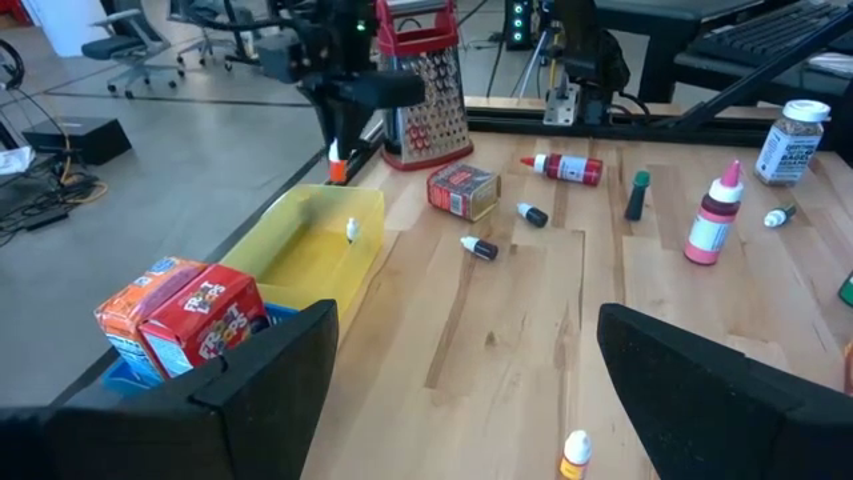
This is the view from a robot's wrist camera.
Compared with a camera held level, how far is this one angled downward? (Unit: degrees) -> 42 deg
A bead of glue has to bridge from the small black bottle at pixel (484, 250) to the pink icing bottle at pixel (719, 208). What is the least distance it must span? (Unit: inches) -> 7 in
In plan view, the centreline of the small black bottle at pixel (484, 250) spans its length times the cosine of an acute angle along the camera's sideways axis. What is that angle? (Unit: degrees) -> 37 deg
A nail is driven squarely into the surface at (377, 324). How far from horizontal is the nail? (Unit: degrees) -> 90 deg
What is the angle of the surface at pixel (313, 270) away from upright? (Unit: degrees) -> 90 deg
